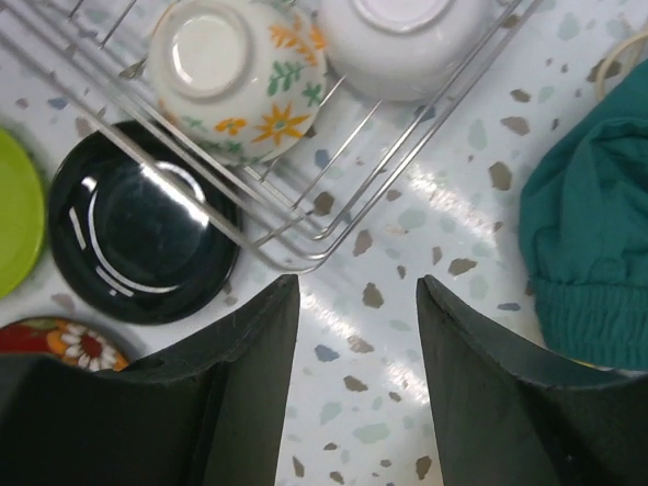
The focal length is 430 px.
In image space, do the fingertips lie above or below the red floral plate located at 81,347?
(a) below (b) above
(b)
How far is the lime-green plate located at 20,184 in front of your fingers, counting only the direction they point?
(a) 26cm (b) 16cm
(b)
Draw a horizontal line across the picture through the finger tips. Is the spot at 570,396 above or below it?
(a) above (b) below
(b)
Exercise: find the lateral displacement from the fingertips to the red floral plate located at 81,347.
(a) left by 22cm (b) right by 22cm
(a)
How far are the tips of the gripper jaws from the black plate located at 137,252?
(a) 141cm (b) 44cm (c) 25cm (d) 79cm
(c)
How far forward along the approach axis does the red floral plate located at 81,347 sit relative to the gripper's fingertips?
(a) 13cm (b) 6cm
(b)
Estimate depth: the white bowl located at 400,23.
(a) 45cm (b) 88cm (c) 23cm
(c)
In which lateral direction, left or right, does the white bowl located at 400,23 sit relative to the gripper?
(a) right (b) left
(a)
